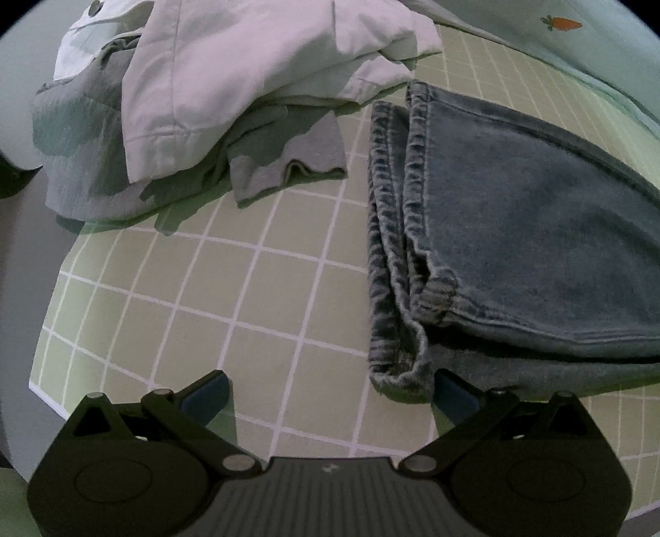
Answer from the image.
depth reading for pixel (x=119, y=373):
14.6 centimeters
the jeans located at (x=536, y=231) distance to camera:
16.9 centimeters
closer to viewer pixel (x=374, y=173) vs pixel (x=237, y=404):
Pixel (x=237, y=404)
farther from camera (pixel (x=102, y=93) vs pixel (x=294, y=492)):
Pixel (x=102, y=93)
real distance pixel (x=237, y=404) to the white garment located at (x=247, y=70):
18.7 centimeters
